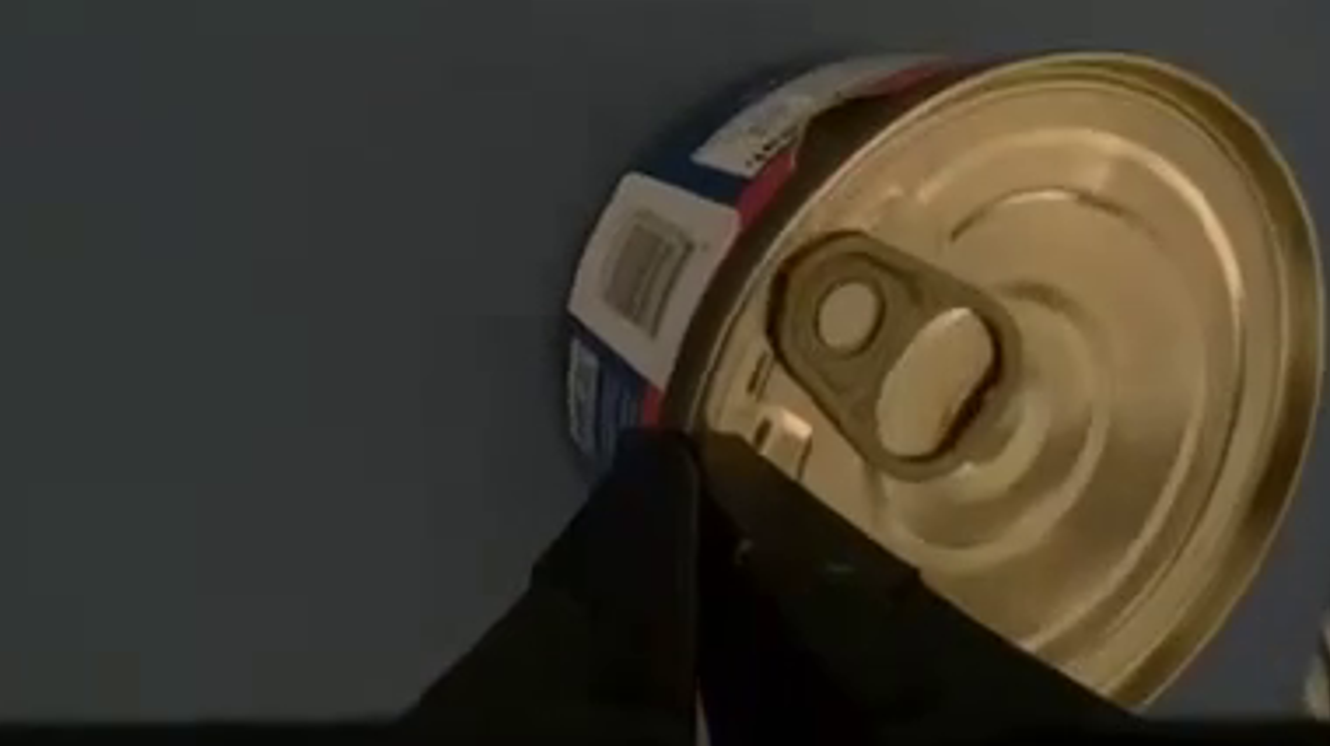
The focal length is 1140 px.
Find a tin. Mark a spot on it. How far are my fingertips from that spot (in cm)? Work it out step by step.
Where the fingertips would meet: pixel (701, 481), depth ≈ 11.0 cm
Tin: pixel (950, 271), depth ≈ 12.5 cm
Forward = object depth − fingertip depth = 12.5 − 11.0 = 1.5 cm
Right of the fingertips ≈ 2.9 cm
Down from the fingertips ≈ -2.0 cm
Total distance = √(forward² + right² + down²) = √(1.5² + 2.9² + (-2.0)²) = 3.8 cm
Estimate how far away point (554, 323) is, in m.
0.149
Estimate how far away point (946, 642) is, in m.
0.065
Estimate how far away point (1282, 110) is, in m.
0.186
